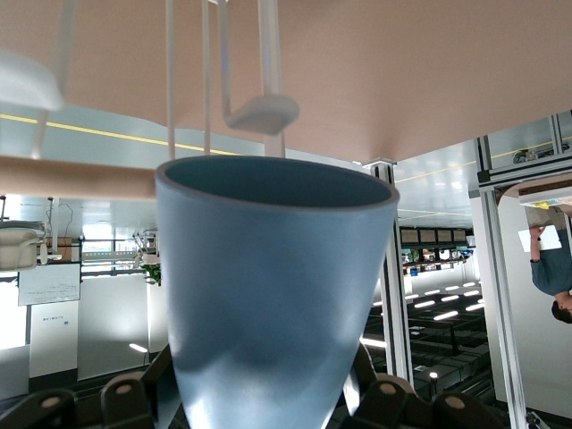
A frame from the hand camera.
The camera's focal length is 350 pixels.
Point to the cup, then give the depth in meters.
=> x=273, y=295, 0.09 metres
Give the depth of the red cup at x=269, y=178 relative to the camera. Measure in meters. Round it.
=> No red cup in view, so I can't say.
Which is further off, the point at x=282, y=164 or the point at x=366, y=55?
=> The point at x=366, y=55, by depth.
